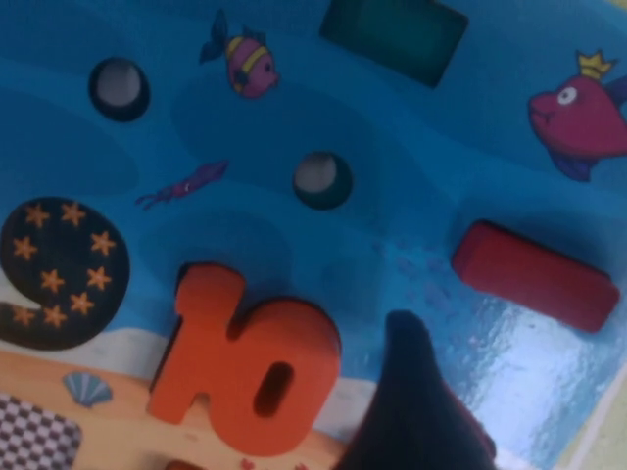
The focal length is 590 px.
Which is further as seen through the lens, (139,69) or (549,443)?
(549,443)

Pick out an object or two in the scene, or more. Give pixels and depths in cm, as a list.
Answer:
- red bar (534, 274): 13.0 cm

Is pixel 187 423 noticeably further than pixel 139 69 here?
Yes

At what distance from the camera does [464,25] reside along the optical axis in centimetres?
12.1

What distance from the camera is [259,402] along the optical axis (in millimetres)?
146

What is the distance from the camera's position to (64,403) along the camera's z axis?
156 millimetres

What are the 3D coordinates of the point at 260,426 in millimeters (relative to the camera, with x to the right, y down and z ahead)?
(-11, 45, 145)

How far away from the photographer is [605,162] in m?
0.128

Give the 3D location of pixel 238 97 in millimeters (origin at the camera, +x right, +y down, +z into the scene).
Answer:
(-15, -31, 129)

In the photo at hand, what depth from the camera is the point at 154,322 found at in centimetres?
14.7

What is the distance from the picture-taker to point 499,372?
14.6 cm

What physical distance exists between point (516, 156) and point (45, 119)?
10.4 centimetres

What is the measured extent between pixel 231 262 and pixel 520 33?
8.0 cm

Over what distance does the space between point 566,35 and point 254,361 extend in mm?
98

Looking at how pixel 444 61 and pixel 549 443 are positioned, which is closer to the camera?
pixel 444 61

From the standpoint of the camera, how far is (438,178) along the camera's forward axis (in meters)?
0.131

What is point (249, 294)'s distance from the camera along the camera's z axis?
14.3 cm

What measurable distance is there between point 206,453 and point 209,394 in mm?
24
